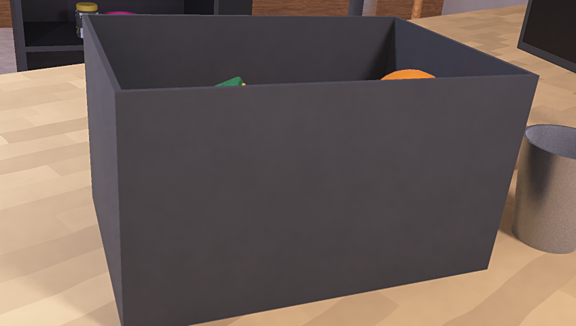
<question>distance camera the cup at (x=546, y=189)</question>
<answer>~51.6 centimeters</answer>
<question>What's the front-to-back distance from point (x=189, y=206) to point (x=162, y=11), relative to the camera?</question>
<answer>~159.6 centimeters</answer>
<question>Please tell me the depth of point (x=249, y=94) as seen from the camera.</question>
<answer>~35.7 centimeters</answer>
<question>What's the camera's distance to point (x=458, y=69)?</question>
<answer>~51.5 centimeters</answer>
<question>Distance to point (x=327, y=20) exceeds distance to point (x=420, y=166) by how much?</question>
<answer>~14.1 centimeters</answer>
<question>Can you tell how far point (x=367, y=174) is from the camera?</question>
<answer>~41.7 centimeters</answer>
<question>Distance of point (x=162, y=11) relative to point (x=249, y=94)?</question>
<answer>~172.0 centimeters</answer>
